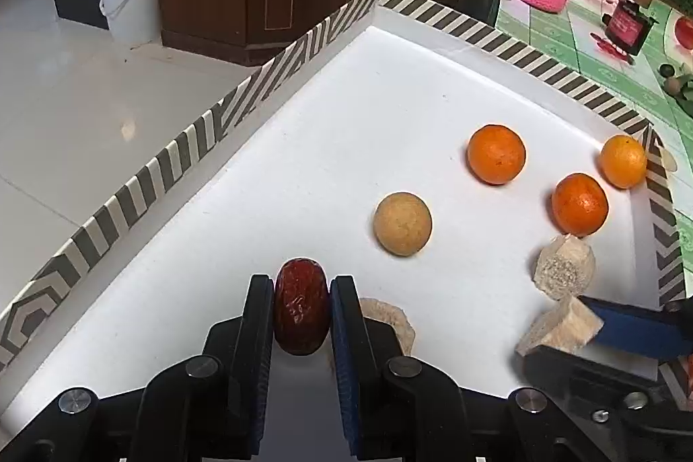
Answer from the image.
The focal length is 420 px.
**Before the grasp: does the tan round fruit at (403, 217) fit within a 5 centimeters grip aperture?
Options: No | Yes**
Yes

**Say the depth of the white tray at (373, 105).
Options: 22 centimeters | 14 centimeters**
22 centimeters

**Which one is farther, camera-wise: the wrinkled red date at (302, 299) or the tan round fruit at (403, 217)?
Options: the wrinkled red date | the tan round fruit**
the tan round fruit

